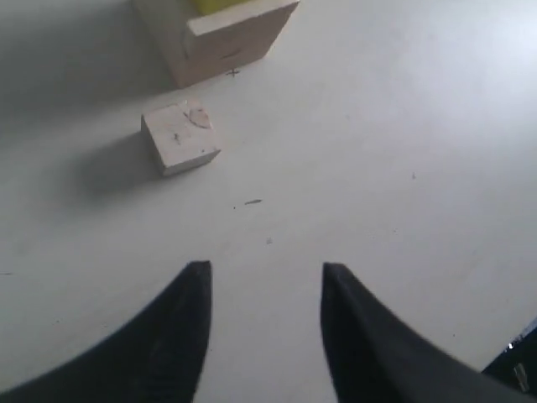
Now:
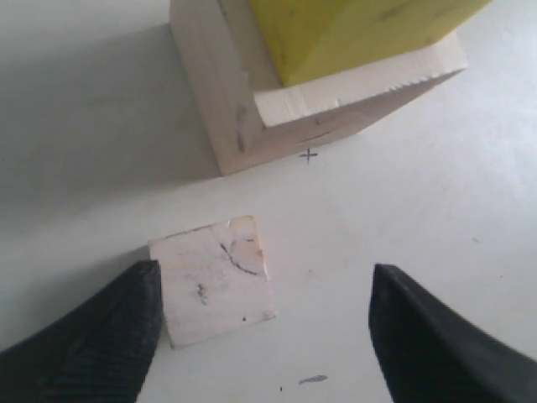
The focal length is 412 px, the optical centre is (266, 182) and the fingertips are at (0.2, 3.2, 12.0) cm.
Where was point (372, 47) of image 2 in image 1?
out of view
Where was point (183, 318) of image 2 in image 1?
[168, 151]
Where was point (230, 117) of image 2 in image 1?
[177, 42]
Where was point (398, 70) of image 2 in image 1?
[261, 4]
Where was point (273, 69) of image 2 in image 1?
[195, 7]
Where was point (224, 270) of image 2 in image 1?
[188, 126]
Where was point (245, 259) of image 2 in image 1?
[198, 119]
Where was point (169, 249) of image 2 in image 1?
[155, 116]
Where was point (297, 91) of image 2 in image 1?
[209, 17]
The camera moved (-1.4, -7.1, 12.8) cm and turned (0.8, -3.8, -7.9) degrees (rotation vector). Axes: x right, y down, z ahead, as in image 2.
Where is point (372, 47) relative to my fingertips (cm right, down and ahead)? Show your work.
In image 1: out of view, so can't triangulate
Depth: about 12.0 cm
Right of the camera = (x - centre x) * depth / focal length = (372 - 266) * 12.0 / 412 = 3.1 cm
Down from the camera = (y - centre y) * depth / focal length = (47 - 182) * 12.0 / 412 = -3.9 cm
Offset = (right, down, depth) - fingertips = (3.1, -3.9, 12.0) - (0.2, 3.2, 12.0) = (2.9, -7.1, 0.0) cm
Is that point where the fingertips would close? no
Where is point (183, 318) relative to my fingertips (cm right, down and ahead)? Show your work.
In image 1: (168, 151)
Lens distortion: small
Corrected for the turn = (168, 151) rotated by (-0.8, 3.8, 7.9) degrees = (201, 146)
Parallax in y = 146 - 318 = -172 px
Pixels from centre = 146 - 182 = -36 px
Depth = (focal length * move down - pixels from centre * move ahead) / parallax = (412 * (-7.1) - (-36) * 12.8) / (-172) = (-2925.2 - (-460.8)) / (-172) = -2464.4 / (-172) = 14.3 cm
Right of the camera = (x - centre x) * depth / focal length = (183 - 266) * 14.3 / 412 = -2.9 cm
Down from the camera = (y - centre y) * depth / focal length = (318 - 182) * 14.3 / 412 = 4.7 cm
Offset = (right, down, depth) - fingertips = (-2.9, 4.7, 14.3) - (0.2, 3.2, 12.0) = (-3.1, 1.5, 2.3) cm
Is that point where the fingertips would close? no
